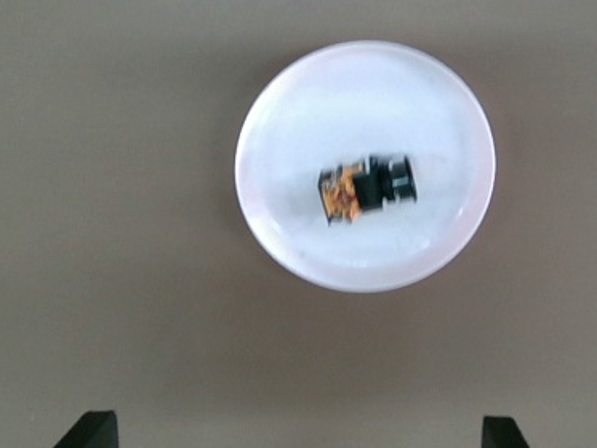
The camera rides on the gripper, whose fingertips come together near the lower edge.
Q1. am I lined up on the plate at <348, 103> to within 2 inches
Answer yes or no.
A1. no

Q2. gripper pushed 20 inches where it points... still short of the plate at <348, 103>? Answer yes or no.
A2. no

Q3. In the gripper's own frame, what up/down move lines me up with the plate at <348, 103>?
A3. 3.9 inches up

